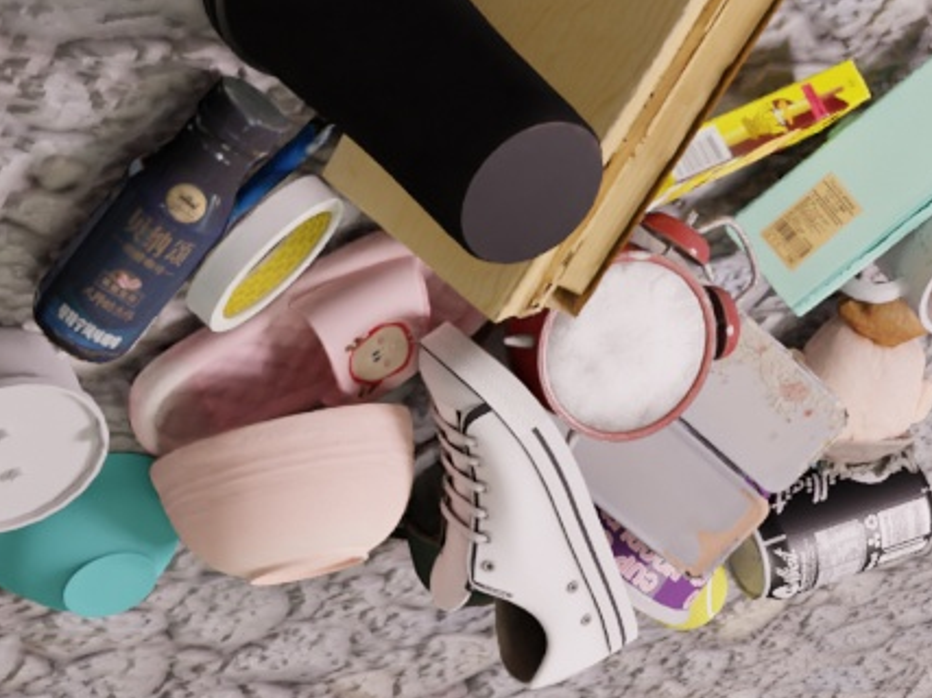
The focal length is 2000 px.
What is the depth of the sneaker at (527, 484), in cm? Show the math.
Opposite edges: (430, 331), (567, 679)
Real size across the view ≈ 21.2 cm
Size in the image = sqrt((567 - 430)^2 + (679 - 331)^2) = 374 px
Distance = focal length * real size / size in the image = 2000 * 21.2 / 374 = 113.4 cm
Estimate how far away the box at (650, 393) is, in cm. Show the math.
Opposite edges: (519, 319), (724, 563)
Real size across the view ≈ 19.2 cm
Size in the image = sqrt((724 - 519)^2 + (563 - 319)^2) = 319 px
Distance = focal length * real size / size in the image = 2000 * 19.2 / 319 = 120.4 cm
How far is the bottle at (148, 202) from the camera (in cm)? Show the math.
Opposite edges: (262, 92), (56, 347)
Real size across the view ≈ 16.1 cm
Size in the image = sqrt((262 - 56)^2 + (347 - 92)^2) = 328 px
Distance = focal length * real size / size in the image = 2000 * 16.1 / 328 = 98.2 cm
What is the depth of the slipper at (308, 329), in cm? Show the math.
Opposite edges: (144, 449), (438, 276)
Real size across the view ≈ 18.8 cm
Size in the image = sqrt((438 - 144)^2 + (449 - 276)^2) = 341 px
Distance = focal length * real size / size in the image = 2000 * 18.8 / 341 = 110.3 cm
